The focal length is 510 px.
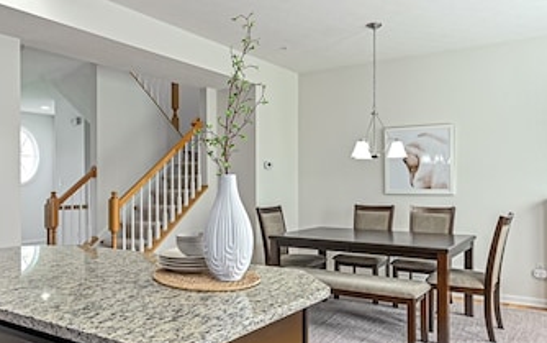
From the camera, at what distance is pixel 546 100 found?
5.19 metres

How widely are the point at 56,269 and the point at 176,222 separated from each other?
387 cm

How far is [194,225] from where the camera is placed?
5.94 meters

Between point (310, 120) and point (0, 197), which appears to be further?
point (310, 120)

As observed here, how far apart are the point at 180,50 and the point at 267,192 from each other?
201cm

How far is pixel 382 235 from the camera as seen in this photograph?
462 centimetres

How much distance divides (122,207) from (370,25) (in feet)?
10.3

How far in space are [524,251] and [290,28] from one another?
3.23 m

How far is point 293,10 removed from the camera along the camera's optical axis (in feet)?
14.4

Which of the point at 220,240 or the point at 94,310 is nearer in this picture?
the point at 94,310

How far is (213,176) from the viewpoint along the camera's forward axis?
6.22 meters

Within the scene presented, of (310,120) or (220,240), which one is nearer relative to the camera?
(220,240)

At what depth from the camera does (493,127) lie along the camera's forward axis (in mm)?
5456

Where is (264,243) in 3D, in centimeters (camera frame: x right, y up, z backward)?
(-9, -72, -501)

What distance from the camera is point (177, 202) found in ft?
19.7

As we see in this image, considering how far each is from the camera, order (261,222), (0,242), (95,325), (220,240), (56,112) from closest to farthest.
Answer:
(95,325) < (220,240) < (0,242) < (261,222) < (56,112)

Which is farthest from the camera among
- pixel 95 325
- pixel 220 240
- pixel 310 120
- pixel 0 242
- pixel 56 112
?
pixel 56 112

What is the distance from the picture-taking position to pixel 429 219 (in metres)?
5.00

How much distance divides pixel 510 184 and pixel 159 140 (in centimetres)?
456

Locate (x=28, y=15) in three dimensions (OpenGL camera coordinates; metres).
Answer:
(-1.65, 1.03, -3.54)

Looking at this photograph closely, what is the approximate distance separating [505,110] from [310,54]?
2101 mm

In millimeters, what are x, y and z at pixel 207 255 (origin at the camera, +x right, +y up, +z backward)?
(-212, -268, -1609)

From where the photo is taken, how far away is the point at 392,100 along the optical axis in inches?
237
